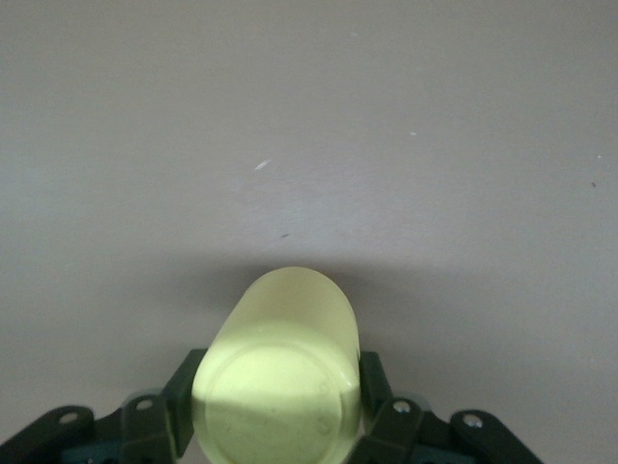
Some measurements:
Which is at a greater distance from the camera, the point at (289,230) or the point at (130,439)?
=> point at (289,230)
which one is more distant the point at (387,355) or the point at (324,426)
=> point at (387,355)
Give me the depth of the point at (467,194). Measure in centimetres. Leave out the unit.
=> 22.0
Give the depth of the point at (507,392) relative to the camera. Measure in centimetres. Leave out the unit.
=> 21.6
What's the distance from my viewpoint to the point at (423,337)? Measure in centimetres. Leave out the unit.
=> 21.8
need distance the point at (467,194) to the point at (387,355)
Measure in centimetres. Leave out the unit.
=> 10.6
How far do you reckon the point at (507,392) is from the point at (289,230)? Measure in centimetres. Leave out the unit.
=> 15.9
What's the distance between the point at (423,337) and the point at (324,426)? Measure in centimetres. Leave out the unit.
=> 11.5
